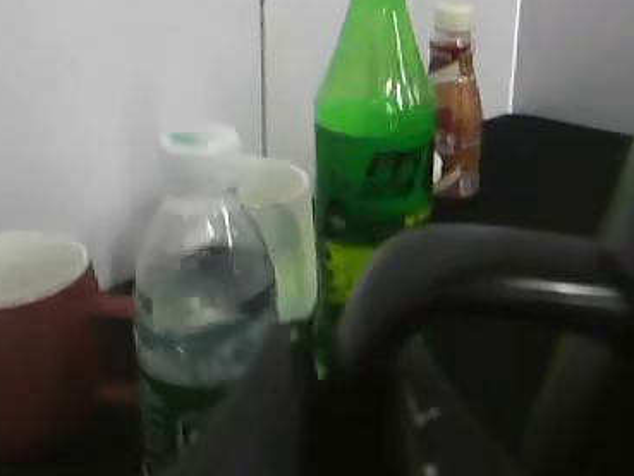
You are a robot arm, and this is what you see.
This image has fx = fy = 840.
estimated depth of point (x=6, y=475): 37.1 cm
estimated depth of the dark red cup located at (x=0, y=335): 37.1 cm
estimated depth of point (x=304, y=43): 66.3 cm
